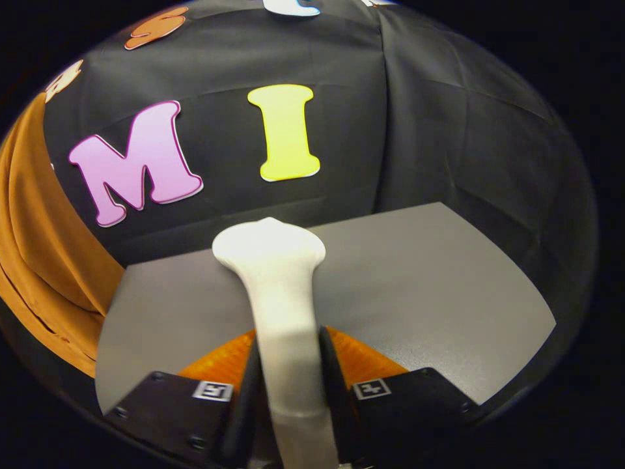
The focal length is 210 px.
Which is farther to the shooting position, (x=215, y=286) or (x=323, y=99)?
(x=323, y=99)

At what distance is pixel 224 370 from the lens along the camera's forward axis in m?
0.076

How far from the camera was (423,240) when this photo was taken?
22.4 cm

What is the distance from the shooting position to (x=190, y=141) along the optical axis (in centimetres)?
42.7

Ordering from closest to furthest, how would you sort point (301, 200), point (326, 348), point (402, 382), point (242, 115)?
1. point (402, 382)
2. point (326, 348)
3. point (242, 115)
4. point (301, 200)

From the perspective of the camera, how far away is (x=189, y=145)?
0.431 m

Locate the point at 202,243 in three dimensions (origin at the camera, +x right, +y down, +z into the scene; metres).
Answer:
(-0.343, 0.031, 0.604)

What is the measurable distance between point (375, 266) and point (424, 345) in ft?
0.320

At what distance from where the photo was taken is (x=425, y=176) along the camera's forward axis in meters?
0.641

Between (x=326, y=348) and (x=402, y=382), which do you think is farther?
(x=326, y=348)

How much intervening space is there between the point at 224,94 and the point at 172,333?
0.584 m

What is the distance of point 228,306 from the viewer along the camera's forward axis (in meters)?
0.164

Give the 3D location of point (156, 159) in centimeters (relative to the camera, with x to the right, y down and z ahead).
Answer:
(-38.4, -22.6, 39.9)

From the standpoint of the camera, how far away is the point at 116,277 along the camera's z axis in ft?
0.608

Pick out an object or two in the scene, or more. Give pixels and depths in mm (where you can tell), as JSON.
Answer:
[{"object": "black booth wall", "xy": [444, 130], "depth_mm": 496}, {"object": "orange cloth", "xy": [33, 241]}, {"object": "white garment steamer", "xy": [278, 293]}, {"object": "grey tabletop", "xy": [424, 286], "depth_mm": 172}]

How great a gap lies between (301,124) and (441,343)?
627mm

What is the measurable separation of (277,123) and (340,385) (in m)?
0.616

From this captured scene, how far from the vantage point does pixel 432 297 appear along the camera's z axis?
0.530ft
